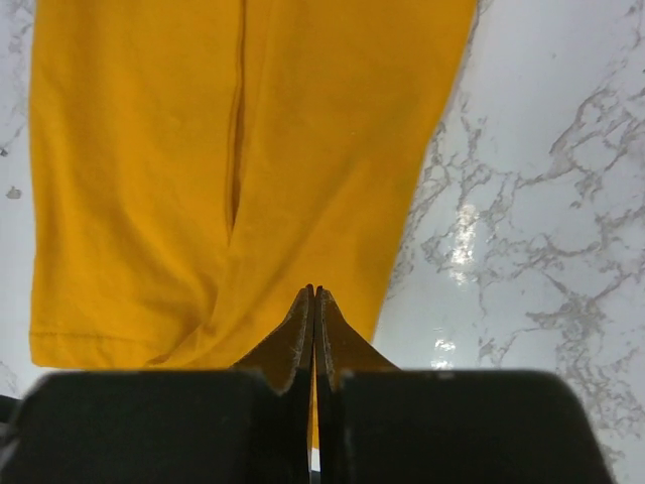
What's the distance to the surface at (361, 171) from the camera position, in centimetres? No need to be exact. Leave out the unit. -> 18
What's the distance to the surface at (502, 205) from the camera position, in centimetres? No need to be exact. Leave out the unit. -> 18
What's the distance to the surface at (560, 76) from the camera position, in centimetres? No need to be exact. Leave out the unit. -> 17
What's the distance to the surface at (179, 133) from the camera position, in centimetres? No need to be exact. Leave out the unit. -> 20
What's the distance to the surface at (129, 304) from the camera position, in centimetres? No need to be exact. Leave out the unit. -> 22
What's the distance to the surface at (52, 135) from the camera position, in centimetres? No need to be exact. Leave out the unit. -> 20
